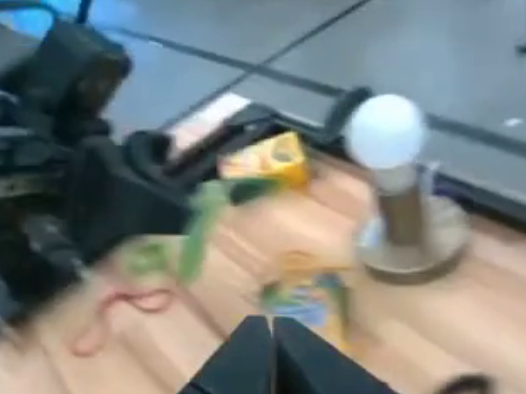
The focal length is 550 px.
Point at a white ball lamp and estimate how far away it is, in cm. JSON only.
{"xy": [411, 237], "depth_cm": 47.0}
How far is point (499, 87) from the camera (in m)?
2.118
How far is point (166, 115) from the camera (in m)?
3.062
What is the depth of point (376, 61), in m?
2.641
